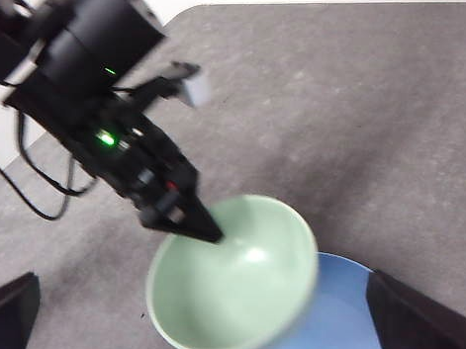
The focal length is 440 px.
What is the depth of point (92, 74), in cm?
29.5
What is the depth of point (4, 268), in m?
0.635
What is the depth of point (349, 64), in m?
0.660
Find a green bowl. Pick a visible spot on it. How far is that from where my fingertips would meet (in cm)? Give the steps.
Where the fingertips would meet: at (206, 285), depth ≈ 12.3 cm
Green bowl: at (222, 299), depth ≈ 38.6 cm
Forward = object depth - fingertip depth = 38.6 - 12.3 = 26.3 cm
Right of the fingertips ≈ 1.6 cm
Down from the fingertips ≈ 7.5 cm
Distance = sqrt(forward^2 + right^2 + down^2) = sqrt(26.3^2 + 1.6^2 + 7.5^2) = 27.4 cm
